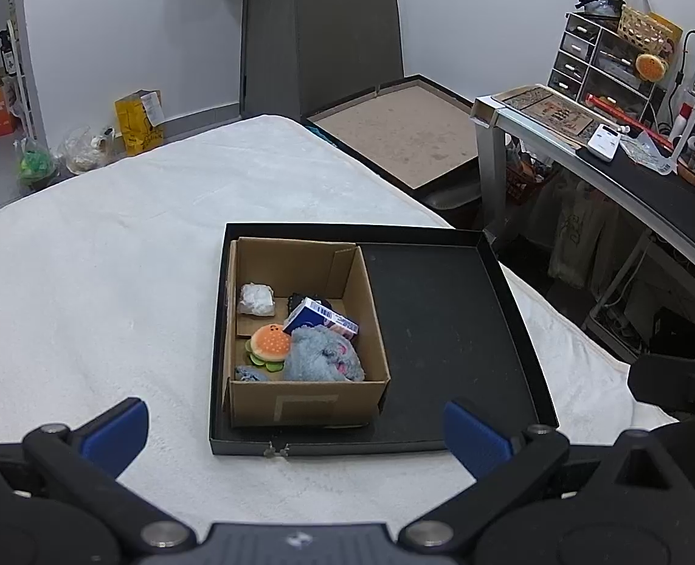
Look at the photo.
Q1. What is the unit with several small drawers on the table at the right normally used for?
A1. It is normally used for storing and organising small items.

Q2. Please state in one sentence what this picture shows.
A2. The picture shows an open cardboard box of assorted small items resting in a black tray on a white-covered surface, with gripper parts visible in the foreground.

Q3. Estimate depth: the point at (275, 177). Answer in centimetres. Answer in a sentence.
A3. I'd estimate 81.2 centimeters.

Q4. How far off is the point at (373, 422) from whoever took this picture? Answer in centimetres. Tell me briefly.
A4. 49.0 centimeters.

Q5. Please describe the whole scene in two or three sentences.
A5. A white-covered surface occupies the centre of a room, and on it a shallow black tray holds an open cardboard box containing a toy burger, a fluffy grey-blue item and other small objects. To the right stands a table with a small drawer unit and various supplies on top. Black gripper parts with blue pads extend into the foreground, and bags lie near the wall in the background.

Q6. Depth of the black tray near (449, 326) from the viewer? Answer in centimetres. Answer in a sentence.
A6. Its depth is about 61.2 centimeters.

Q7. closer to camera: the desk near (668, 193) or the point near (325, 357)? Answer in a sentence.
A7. The closer one is the point near (325, 357).

